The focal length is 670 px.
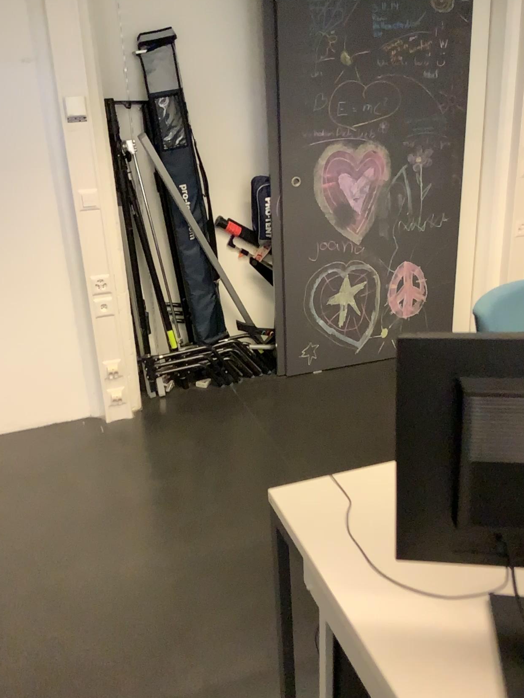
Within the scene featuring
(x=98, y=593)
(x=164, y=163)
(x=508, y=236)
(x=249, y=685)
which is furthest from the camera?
(x=508, y=236)

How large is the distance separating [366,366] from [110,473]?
5.26 feet

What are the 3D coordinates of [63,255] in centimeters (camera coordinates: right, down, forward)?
(-91, -43, 304)

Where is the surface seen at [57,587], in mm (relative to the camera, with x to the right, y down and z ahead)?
(-679, 788, 2236)

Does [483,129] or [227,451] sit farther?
[483,129]

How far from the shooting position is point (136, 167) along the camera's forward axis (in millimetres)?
3167

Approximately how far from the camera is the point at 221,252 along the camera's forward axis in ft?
11.9

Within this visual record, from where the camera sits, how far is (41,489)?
277 cm

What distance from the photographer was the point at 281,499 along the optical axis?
1.40 metres

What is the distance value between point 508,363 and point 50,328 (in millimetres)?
2643

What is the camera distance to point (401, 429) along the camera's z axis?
0.92 meters

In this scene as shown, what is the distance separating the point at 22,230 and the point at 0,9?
896 millimetres

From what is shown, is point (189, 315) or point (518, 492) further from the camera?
point (189, 315)

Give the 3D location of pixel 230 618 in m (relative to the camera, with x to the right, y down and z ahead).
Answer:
(-0.10, 0.83, 2.09)

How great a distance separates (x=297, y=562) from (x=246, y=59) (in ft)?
8.43

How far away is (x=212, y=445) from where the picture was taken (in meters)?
3.06

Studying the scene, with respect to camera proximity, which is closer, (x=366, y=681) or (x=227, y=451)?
(x=366, y=681)

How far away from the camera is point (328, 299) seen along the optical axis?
360 cm

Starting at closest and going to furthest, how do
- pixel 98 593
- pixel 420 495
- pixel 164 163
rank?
1. pixel 420 495
2. pixel 98 593
3. pixel 164 163

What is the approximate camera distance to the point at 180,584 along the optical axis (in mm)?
2229

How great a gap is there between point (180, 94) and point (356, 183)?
0.99 m

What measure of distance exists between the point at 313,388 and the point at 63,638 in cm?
188

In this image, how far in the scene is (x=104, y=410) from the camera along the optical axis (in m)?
3.34
